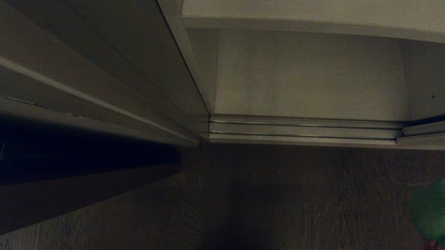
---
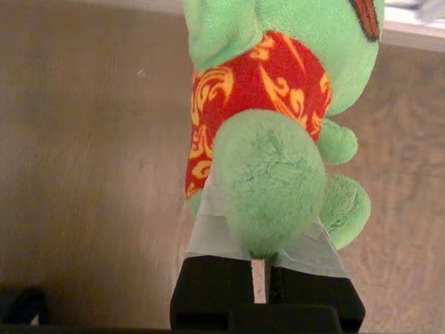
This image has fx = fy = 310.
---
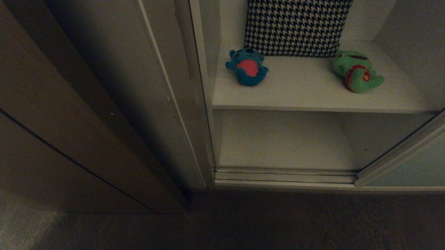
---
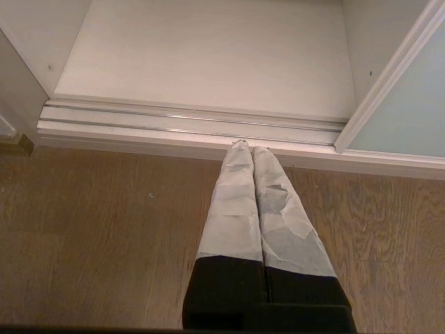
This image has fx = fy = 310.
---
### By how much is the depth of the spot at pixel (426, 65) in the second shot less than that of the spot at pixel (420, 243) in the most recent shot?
18.0 cm

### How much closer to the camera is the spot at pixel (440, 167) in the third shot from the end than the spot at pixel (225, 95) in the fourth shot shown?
22.3 cm

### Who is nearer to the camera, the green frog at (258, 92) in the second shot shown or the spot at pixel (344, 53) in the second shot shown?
the green frog at (258, 92) in the second shot shown

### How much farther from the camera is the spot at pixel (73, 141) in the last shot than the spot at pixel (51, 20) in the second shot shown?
23.6 cm

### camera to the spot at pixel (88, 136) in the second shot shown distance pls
56.0 cm

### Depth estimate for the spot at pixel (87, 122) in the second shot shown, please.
55.8 cm

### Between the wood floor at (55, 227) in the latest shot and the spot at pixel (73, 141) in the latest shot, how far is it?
21.6 cm

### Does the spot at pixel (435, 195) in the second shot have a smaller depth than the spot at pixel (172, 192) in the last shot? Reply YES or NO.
YES

